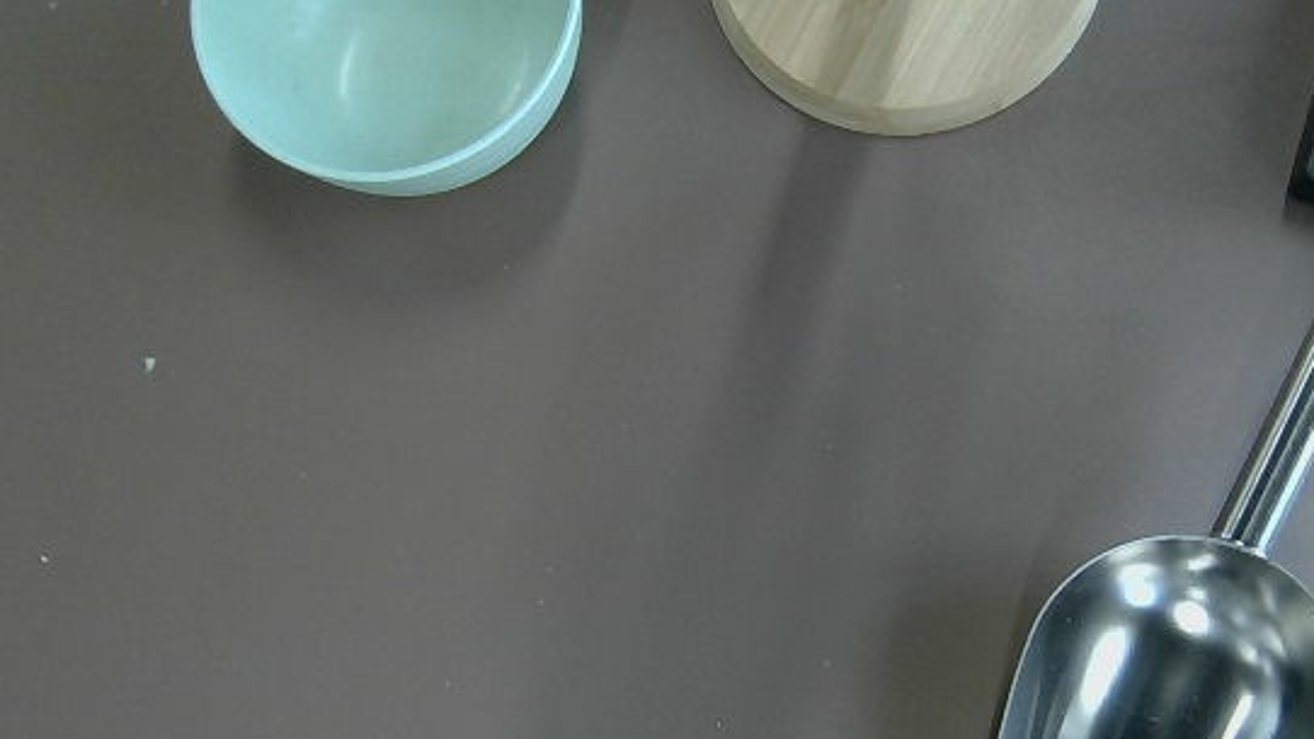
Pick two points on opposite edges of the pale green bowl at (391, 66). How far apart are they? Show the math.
True span ≈ 12.6 cm
Opposite edges: (200, 67), (573, 67)
Span in the image = 573 - 200 = 373 px
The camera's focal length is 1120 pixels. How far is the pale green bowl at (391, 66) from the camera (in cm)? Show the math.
Depth = focal length × true span / span in the image = 1120 × 12.6 / 373 = 37.8 cm
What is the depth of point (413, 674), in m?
0.40
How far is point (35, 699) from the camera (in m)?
0.41
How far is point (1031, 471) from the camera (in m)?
0.40
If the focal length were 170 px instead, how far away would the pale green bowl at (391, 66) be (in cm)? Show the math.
Depth = focal length × true span / span in the image = 170 × 12.6 / 373 = 5.7 cm
